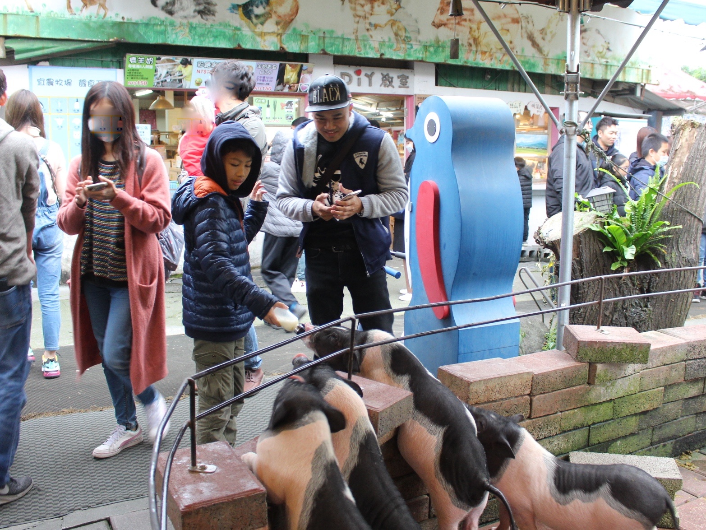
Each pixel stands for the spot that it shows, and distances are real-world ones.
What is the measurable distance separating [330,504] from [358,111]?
29.8 ft

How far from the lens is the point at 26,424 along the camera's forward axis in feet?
11.9

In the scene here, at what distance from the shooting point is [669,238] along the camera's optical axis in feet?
15.4

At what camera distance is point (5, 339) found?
273 centimetres

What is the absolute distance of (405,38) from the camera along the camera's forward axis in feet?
32.8

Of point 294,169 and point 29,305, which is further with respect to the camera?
point 294,169

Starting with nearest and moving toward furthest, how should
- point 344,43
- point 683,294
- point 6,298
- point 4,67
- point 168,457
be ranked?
point 168,457, point 6,298, point 683,294, point 4,67, point 344,43

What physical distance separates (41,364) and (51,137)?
414 centimetres

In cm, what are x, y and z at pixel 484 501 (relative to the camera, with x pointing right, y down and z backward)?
(49, 89, -222)

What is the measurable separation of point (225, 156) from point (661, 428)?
301 cm

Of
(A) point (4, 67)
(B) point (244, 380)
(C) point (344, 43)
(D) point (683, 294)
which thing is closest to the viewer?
(B) point (244, 380)

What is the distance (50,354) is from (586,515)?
387cm

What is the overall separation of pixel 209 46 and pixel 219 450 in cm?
761

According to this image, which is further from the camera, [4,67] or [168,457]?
[4,67]

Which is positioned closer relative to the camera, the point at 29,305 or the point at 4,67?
the point at 29,305

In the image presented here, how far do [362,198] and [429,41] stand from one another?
26.0ft

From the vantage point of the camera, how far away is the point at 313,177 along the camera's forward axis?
3.37 metres

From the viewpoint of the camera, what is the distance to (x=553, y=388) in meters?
3.00

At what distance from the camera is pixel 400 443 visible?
2346mm

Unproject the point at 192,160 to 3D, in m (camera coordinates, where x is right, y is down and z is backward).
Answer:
(-1.14, -0.75, -4.21)

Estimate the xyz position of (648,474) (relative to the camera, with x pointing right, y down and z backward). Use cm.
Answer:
(119, 84, -239)

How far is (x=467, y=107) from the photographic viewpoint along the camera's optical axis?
3.54m

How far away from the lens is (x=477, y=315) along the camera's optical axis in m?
3.63
